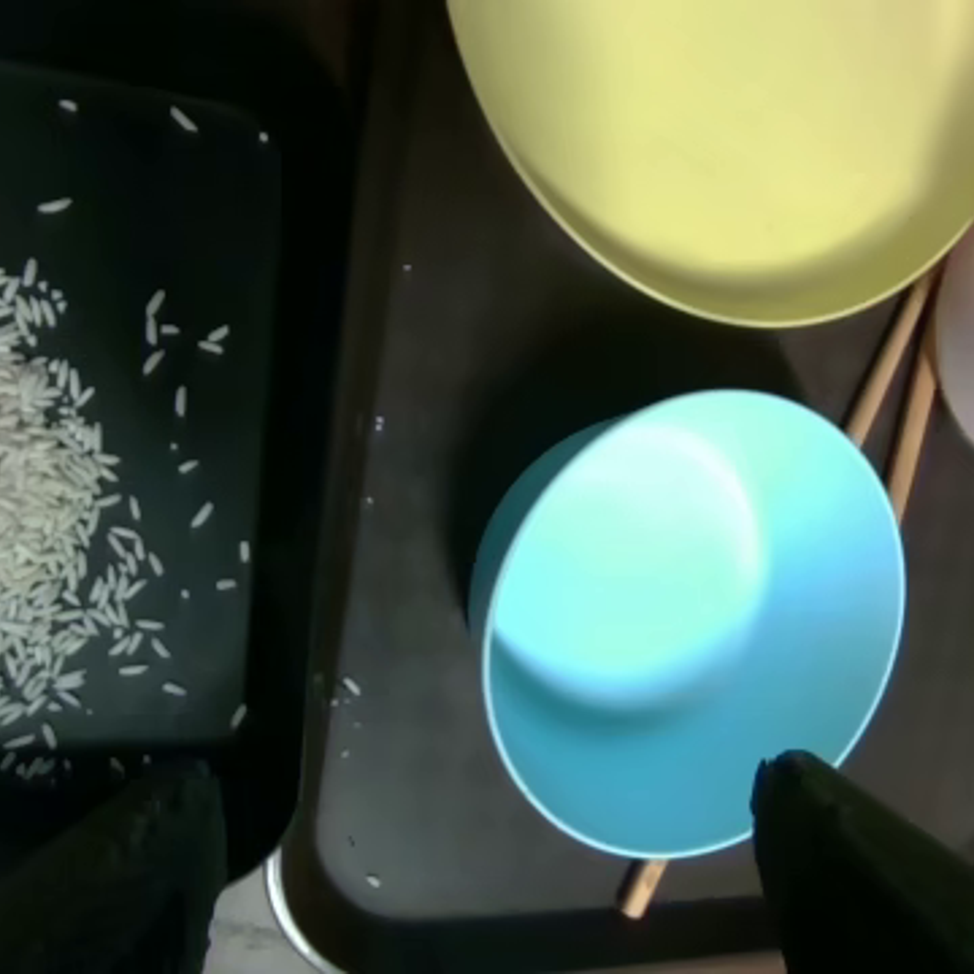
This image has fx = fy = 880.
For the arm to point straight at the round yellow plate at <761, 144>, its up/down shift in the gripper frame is 5.1 centimetres up.
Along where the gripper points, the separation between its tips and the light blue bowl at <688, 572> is 15.0 centimetres.
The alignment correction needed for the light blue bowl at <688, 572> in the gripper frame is 6.0 centimetres to the right and 6.3 centimetres down.
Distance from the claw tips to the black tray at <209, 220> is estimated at 16.0 centimetres.
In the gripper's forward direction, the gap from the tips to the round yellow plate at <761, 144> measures 19.4 centimetres.
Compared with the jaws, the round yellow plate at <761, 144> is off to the right.
